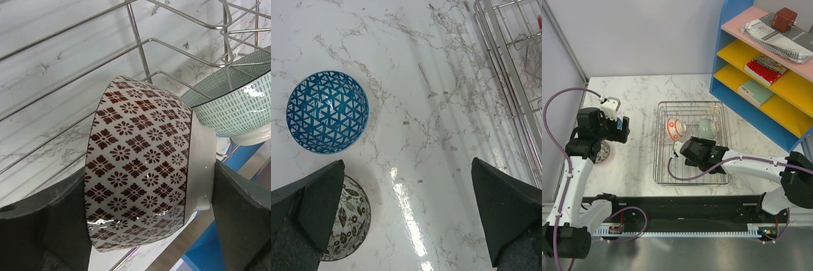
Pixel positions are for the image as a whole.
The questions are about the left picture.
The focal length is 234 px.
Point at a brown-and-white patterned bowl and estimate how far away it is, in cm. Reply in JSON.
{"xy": [141, 165], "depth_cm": 10.6}
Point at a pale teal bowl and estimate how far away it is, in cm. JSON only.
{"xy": [248, 102], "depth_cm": 15.5}
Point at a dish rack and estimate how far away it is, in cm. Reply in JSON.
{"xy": [141, 52], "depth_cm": 21.7}
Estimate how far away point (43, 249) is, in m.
0.068
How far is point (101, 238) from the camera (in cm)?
11.0
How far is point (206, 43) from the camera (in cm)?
27.2
